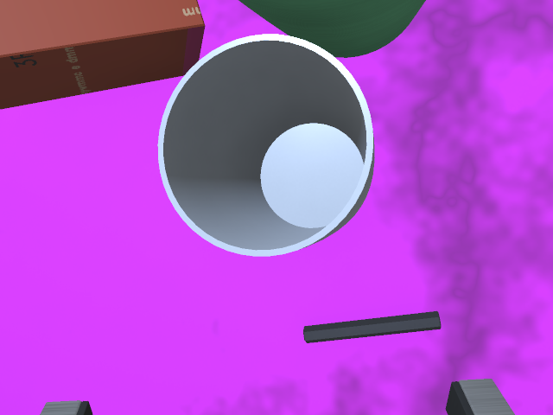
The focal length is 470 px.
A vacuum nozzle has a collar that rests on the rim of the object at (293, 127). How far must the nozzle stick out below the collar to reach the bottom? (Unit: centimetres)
7
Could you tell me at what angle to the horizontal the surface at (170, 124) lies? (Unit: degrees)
88
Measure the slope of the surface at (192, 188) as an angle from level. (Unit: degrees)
89
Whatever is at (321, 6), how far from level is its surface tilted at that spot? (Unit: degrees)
81
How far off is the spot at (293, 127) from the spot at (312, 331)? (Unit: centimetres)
7
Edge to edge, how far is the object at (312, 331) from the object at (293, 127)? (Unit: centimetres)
3
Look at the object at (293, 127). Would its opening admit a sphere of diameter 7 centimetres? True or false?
false
